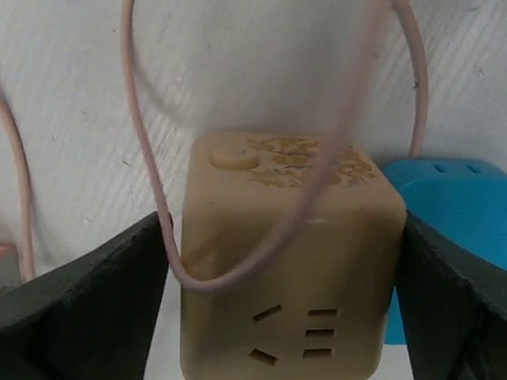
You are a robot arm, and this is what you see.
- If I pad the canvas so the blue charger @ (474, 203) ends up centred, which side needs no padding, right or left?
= left
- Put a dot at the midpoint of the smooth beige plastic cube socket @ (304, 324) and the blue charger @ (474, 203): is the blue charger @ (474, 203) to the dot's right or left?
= right
